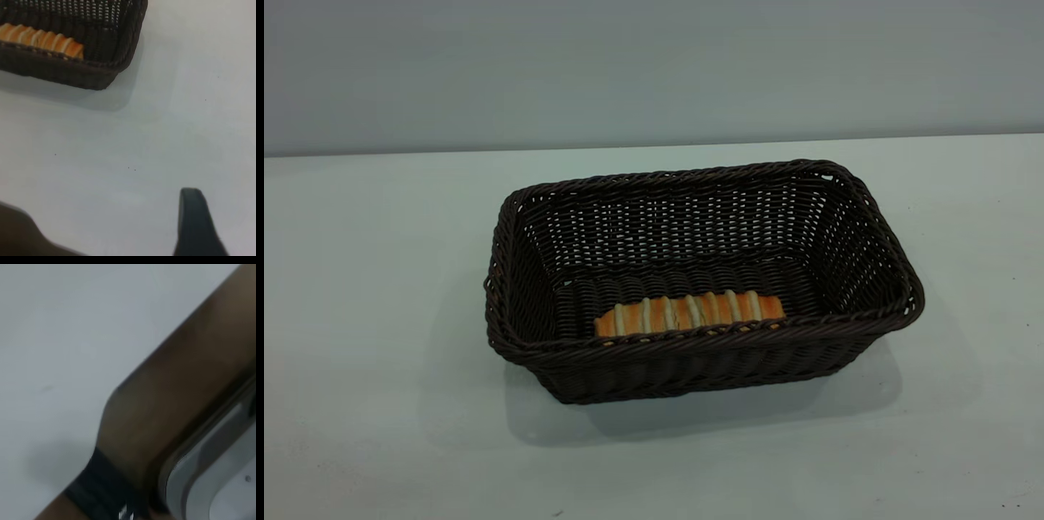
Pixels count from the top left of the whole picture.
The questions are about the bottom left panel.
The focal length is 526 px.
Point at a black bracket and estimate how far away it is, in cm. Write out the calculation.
Position in the image: (103, 494)
Edges: (87, 516), (126, 478)
Size in the image = √((126 − 87)² + (516 − 478)²) = 54 px
True size ≈ 11.9 cm
Distance = focal length × true size / size in the image = 526 × 11.9 / 54 = 115.9 cm
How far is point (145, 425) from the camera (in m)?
1.180
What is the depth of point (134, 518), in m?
1.157
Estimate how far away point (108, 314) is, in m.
0.380
